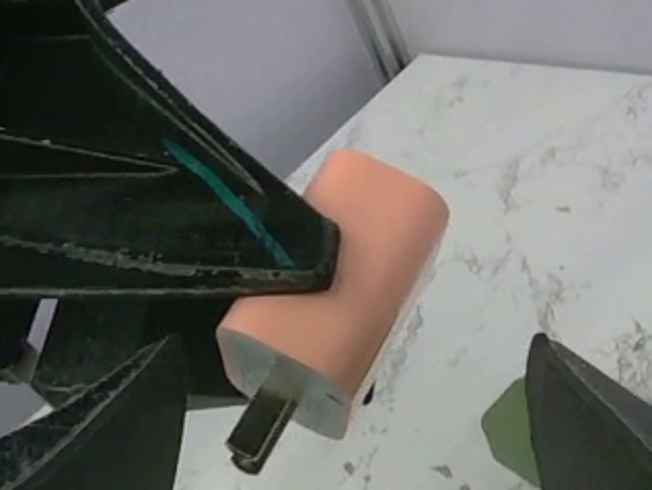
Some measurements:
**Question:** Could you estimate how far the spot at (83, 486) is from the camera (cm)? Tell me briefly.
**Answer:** The spot at (83, 486) is at a depth of 9.7 centimetres.

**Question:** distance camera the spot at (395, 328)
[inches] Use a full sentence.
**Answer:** The range from the camera to the spot at (395, 328) is 5.9 inches.

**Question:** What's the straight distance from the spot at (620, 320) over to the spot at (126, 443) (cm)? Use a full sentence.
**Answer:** The direct distance between the spot at (620, 320) and the spot at (126, 443) works out to 43.9 centimetres.

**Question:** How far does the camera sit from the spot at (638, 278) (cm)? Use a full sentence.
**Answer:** In camera coordinates, the spot at (638, 278) has a depth of 51.5 centimetres.

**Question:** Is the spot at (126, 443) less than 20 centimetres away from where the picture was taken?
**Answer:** Yes.

